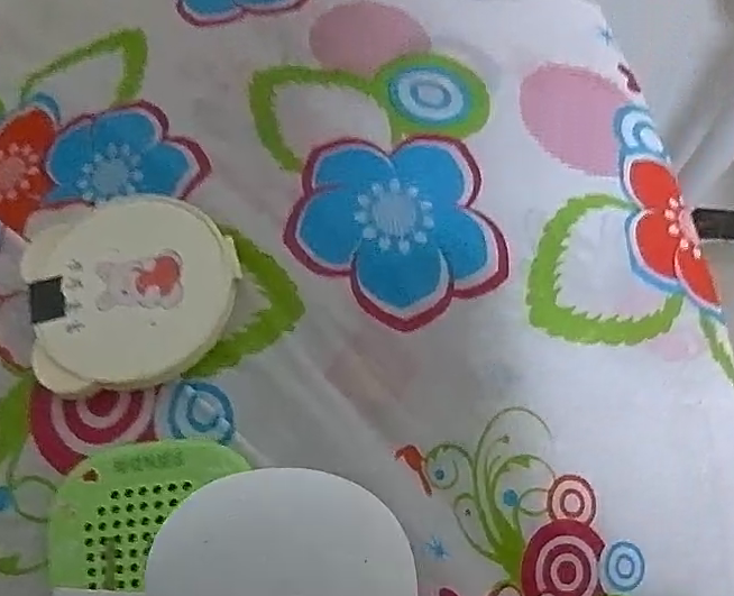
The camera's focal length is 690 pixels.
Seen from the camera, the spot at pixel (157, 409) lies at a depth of 21.9cm.
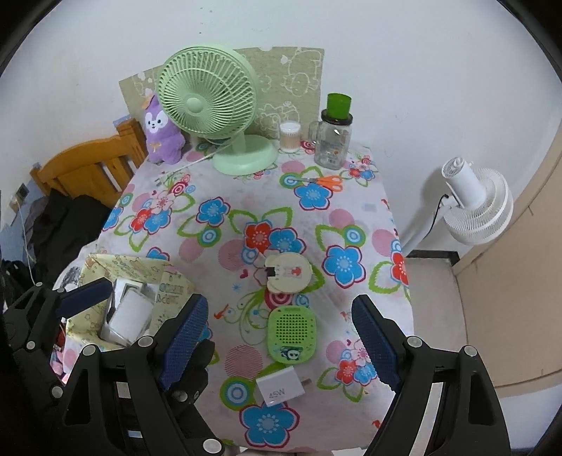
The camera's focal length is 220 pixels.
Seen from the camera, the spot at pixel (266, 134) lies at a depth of 58.4cm.
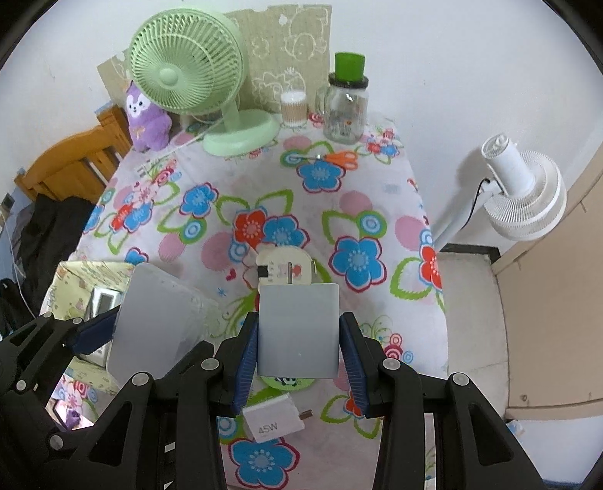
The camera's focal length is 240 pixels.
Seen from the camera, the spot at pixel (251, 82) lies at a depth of 45.1cm.
